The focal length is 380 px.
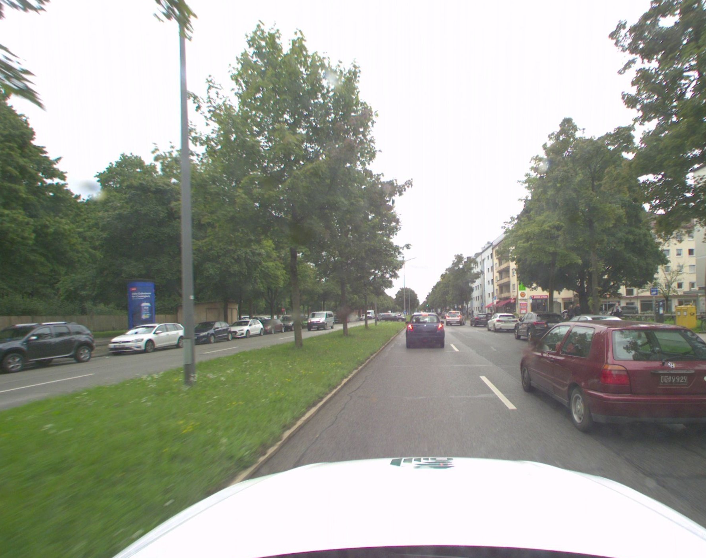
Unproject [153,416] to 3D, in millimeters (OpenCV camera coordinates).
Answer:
(-2463, 1741, 5241)

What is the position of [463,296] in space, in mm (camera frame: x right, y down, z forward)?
(22414, 3446, 74151)

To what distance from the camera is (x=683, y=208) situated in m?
10.4

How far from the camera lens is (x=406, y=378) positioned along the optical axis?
8.61 meters

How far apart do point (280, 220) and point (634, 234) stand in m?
29.3

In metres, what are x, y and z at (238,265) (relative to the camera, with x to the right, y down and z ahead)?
(-8.01, -0.87, 29.98)

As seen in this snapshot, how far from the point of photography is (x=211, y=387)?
7.05 m

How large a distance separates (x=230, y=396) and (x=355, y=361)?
4860 mm

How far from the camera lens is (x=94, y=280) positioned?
31.8 m

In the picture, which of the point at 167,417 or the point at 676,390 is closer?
the point at 676,390

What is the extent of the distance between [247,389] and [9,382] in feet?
30.3

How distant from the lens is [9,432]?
15.8 ft

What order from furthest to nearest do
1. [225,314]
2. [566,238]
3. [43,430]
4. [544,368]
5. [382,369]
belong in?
[225,314] → [566,238] → [382,369] → [544,368] → [43,430]

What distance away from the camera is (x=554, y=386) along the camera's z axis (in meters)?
5.22

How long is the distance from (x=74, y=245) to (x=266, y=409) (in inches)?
912

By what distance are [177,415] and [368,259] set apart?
57.4 ft

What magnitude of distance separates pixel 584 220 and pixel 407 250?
29.3 feet

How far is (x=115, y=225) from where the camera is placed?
28.3 m

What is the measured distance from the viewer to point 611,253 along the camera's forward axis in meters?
31.9

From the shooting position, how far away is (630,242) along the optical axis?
90.8 feet

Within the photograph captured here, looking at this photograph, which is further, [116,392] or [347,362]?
[347,362]

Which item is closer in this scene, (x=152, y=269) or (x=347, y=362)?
(x=347, y=362)

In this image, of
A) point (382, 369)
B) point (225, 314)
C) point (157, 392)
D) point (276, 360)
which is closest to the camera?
point (157, 392)
